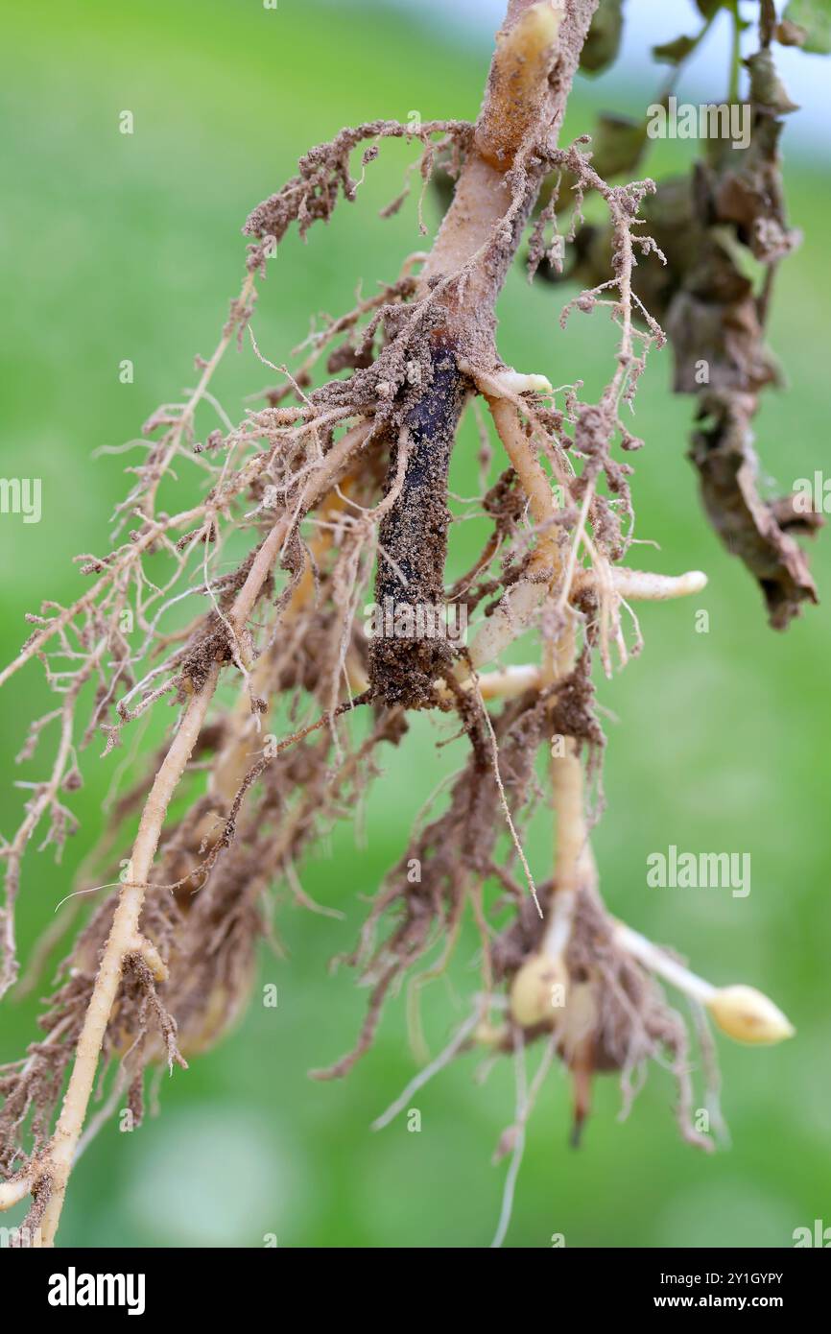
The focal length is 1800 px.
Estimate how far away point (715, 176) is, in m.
0.336
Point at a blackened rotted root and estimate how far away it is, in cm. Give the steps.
Pixel: (417, 544)
Edge pixels: (399, 702), (441, 342)
Size in pixels = sqrt((441 - 399)**2 + (702 - 342)**2) = 362 px
True size ~ 5.3 cm
Depth = focal length * true size / size in pixels = 1800 * 5.3 / 362 = 26.4 cm
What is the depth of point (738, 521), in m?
0.322
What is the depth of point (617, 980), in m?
0.345
